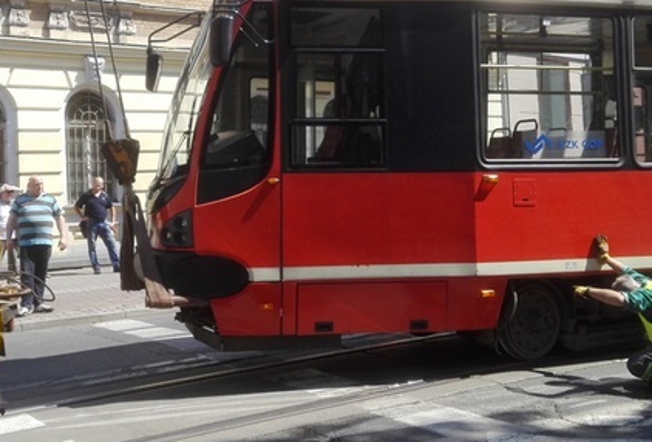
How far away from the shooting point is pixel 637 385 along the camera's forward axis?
24.3 ft

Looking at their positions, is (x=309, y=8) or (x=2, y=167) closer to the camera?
(x=309, y=8)

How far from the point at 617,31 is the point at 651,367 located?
2589 millimetres

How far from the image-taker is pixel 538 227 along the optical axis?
7.66m

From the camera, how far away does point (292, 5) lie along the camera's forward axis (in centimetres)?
714

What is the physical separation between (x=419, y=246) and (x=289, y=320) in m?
1.06

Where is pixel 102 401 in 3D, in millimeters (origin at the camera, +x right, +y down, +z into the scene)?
(-1575, 1268, 7243)

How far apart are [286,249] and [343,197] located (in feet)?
1.81

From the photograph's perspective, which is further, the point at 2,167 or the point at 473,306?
the point at 2,167

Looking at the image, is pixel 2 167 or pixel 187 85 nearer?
pixel 187 85

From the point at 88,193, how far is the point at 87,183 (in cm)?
404

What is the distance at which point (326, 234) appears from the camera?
7.19 meters

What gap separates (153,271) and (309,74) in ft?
5.83

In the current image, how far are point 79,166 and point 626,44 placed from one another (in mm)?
13654

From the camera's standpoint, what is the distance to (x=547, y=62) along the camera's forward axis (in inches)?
307

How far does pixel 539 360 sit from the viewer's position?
325 inches

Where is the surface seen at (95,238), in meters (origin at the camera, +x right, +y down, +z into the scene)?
(-3.70, 0.29, 16.33)

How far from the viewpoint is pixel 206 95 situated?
722 cm

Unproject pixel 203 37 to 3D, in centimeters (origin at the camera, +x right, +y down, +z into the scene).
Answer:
(-93, -139, 770)

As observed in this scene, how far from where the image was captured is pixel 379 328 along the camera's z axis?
7283 millimetres

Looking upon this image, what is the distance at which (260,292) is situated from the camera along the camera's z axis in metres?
7.08
